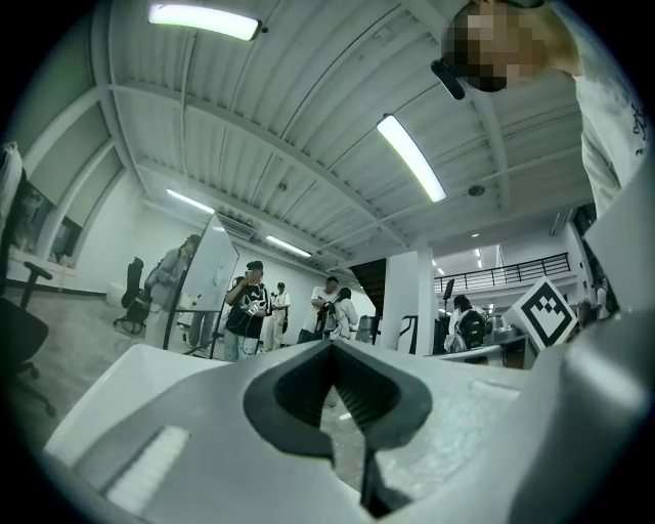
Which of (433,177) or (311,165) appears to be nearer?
(433,177)

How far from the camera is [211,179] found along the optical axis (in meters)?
2.198

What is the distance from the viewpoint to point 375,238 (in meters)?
3.241

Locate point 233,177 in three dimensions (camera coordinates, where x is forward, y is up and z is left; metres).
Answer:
(2.149, 1.437, 1.582)

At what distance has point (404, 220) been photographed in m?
2.511

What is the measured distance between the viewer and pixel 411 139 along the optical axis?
103.8 centimetres

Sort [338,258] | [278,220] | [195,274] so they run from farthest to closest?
[338,258], [278,220], [195,274]

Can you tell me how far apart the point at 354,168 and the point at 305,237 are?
199.9 centimetres

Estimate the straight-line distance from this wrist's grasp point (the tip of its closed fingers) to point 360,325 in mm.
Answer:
4596

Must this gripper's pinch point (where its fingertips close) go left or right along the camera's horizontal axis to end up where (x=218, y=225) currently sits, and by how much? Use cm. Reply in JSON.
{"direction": "left", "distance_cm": 103.1}

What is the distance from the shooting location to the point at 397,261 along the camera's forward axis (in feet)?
10.645

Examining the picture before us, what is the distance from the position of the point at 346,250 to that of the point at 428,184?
8.774 feet

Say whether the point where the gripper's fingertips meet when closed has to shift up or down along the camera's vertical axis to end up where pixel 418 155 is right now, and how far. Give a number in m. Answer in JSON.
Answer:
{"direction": "up", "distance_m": 1.067}

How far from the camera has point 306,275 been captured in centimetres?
485.0

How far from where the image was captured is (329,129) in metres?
1.364

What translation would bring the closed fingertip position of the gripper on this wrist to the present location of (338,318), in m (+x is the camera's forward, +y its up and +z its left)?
(1.649, -0.601, -0.105)

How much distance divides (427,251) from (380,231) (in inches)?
38.06

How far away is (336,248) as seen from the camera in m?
3.931

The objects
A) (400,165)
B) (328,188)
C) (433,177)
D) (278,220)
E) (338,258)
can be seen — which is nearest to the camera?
(433,177)

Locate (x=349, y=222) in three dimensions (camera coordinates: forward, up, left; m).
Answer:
(2.896, 0.786, -0.400)

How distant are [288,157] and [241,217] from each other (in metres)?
2.287

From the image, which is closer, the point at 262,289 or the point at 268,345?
the point at 262,289

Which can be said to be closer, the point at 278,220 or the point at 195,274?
the point at 195,274

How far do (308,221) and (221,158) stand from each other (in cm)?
191.5

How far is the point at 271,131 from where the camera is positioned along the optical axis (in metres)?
1.426

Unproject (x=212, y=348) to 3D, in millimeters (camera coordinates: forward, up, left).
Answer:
(1632, -1147, 1563)

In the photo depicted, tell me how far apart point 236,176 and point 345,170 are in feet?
5.784
